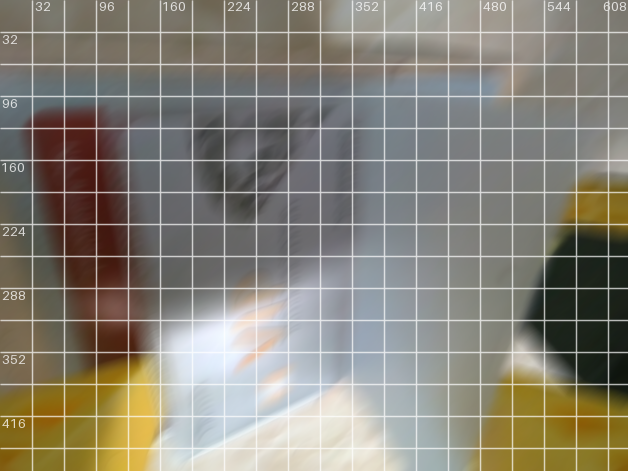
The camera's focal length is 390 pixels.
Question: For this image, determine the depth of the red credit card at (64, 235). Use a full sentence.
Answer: In this image, the depth of the red credit card at (64, 235) is roughly 3.1 in.

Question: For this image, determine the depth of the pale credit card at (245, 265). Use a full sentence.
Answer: The camera is separated from the pale credit card at (245, 265) by 3.8 in.

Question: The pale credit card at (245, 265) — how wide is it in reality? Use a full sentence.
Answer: For the pale credit card at (245, 265), the width is 2.3 in.

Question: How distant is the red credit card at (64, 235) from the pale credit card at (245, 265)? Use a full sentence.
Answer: The Euclidean distance from the pale credit card at (245, 265) to the red credit card at (64, 235) measures 1.6 in.

